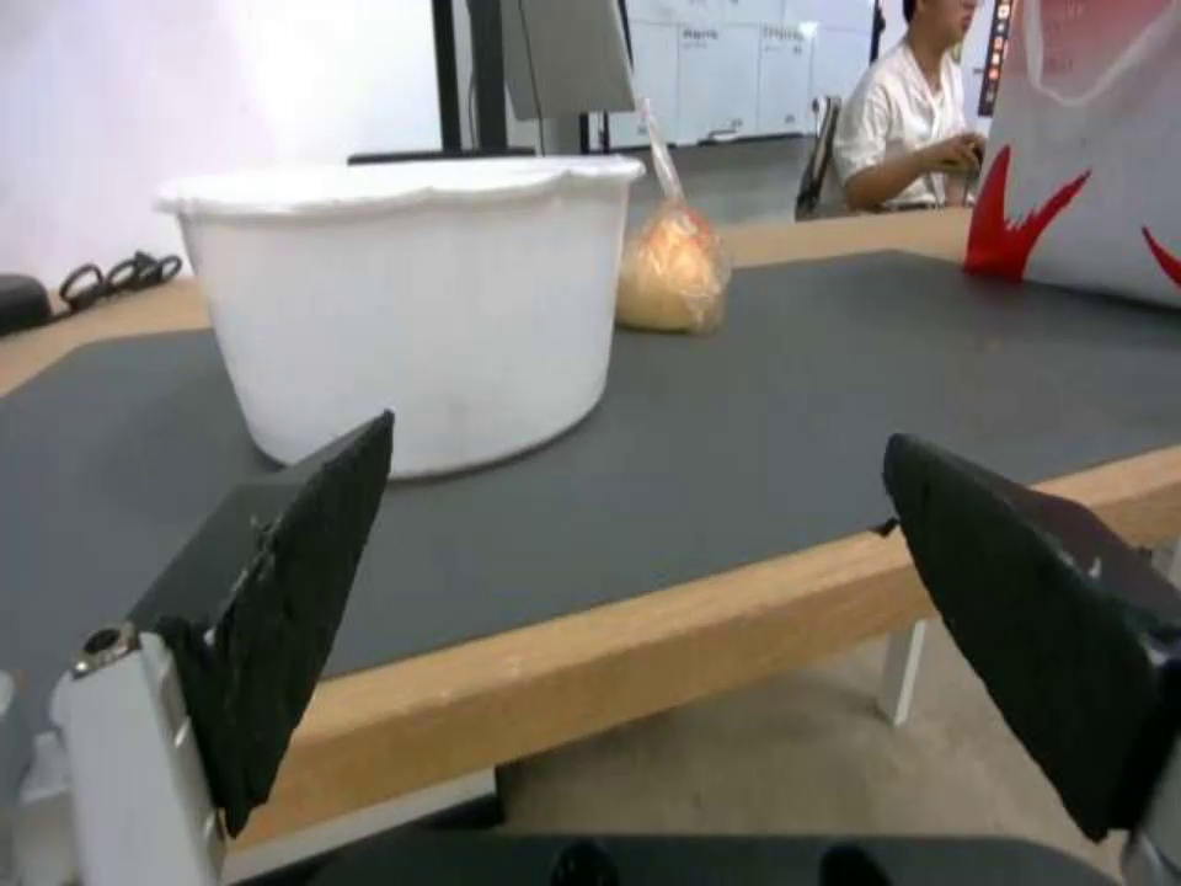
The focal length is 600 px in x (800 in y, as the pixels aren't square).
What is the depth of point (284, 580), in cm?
8.6
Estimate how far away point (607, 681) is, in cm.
19.9
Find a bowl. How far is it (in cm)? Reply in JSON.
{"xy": [405, 307], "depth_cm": 23.0}
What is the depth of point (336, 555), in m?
0.102
